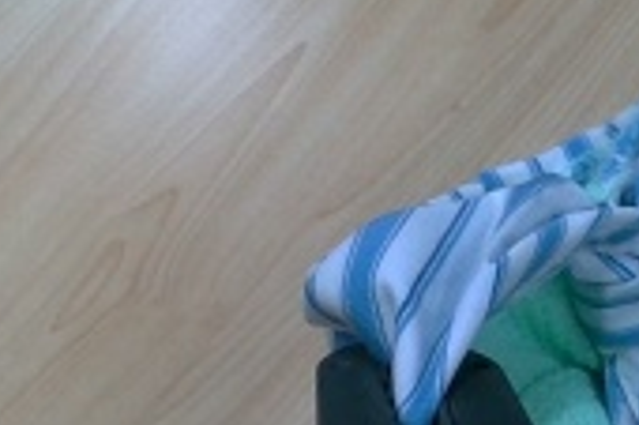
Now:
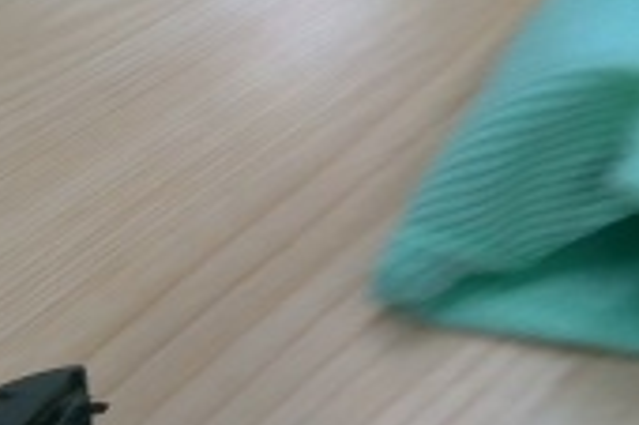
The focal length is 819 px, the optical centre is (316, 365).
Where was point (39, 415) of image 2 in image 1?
on the gripper
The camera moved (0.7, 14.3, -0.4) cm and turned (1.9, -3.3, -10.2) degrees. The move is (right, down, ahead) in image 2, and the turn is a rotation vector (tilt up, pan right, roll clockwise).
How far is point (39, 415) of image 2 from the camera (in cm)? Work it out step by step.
In image 1: it moves with the camera, so can't triangulate
Depth by eye ≈ 8.6 cm
